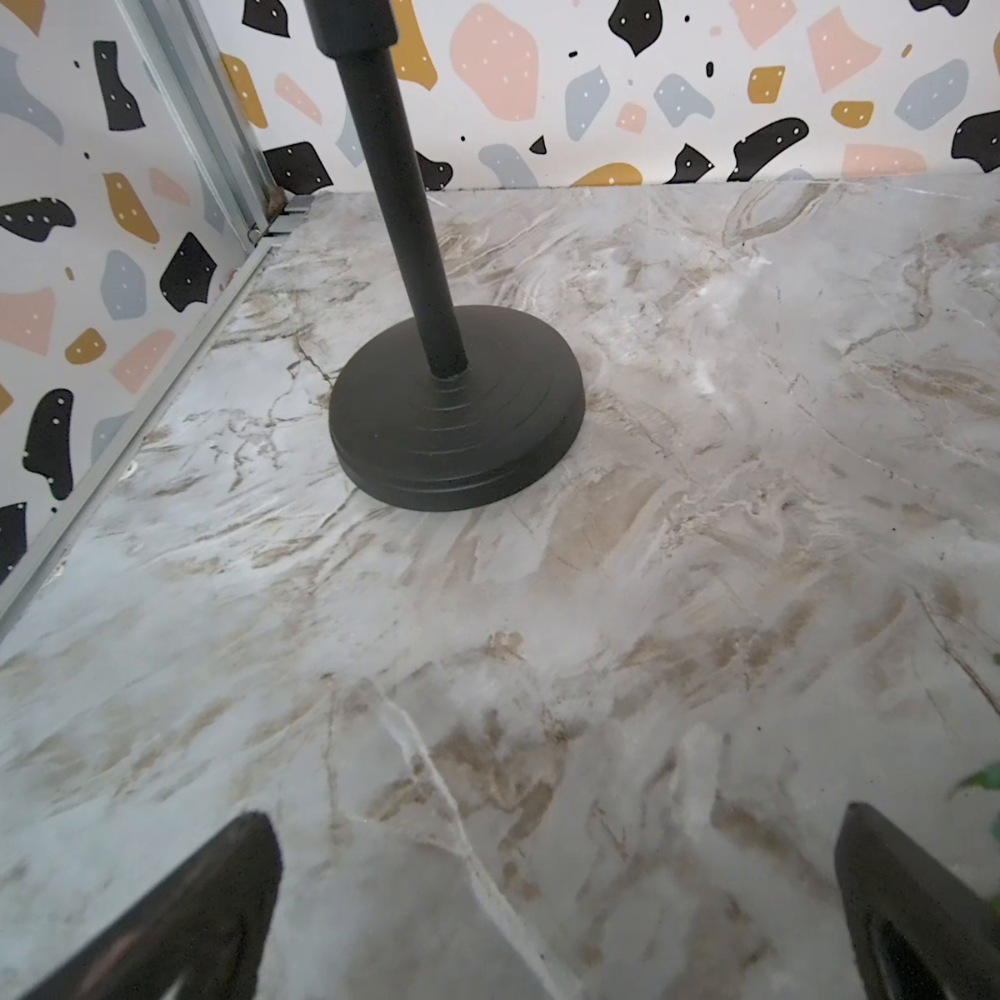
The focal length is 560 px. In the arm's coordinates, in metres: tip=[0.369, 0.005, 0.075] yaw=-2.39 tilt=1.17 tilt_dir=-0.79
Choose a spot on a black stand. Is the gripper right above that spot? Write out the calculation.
Black stand: at (453, 422)
Spot straight below the gripper: (577, 901)
Error right in the image ≈ -0.046 m
Error up in the image ≈ 0.151 m
Image right, in the arm's axes = (cos(yaw), sin(yaw)) = (cos(-2.39), sin(-2.39)) = (-0.731, -0.683)
Image up, in the arm's axes = (-sin(yaw), cos(yaw)) = (0.683, -0.731)
Move = error right * image right + error up * image up = -0.046 * (-0.731, -0.683) + 0.151 * (0.683, -0.731) = (0.137, -0.079) m
Goal = tip + move = (0.369, 0.005) + (0.137, -0.079) = (0.506, -0.074) m
Distance to move = sqrt(0.137^2 + (-0.079)^2) = 0.158 m
Lined up (within 0.02 m)? 0.158 >= 0.02, so no
